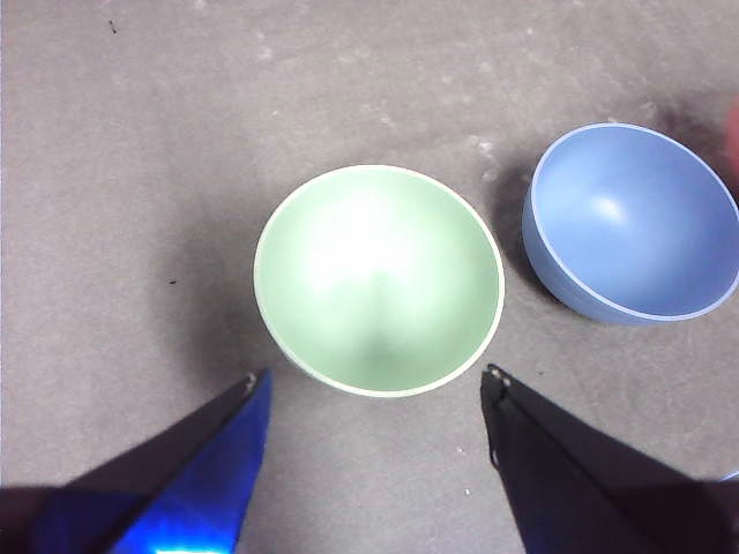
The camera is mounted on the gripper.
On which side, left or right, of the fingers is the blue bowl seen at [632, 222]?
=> right
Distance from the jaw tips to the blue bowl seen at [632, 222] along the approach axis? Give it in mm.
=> 303
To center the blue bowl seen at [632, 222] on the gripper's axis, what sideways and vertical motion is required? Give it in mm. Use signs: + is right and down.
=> 201, 34
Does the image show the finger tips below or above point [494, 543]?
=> above
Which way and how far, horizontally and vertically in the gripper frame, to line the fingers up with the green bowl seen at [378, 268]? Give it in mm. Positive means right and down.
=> -1, 59
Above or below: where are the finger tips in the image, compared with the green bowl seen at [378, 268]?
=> below
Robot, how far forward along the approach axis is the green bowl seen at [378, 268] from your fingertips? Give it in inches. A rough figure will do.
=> 10
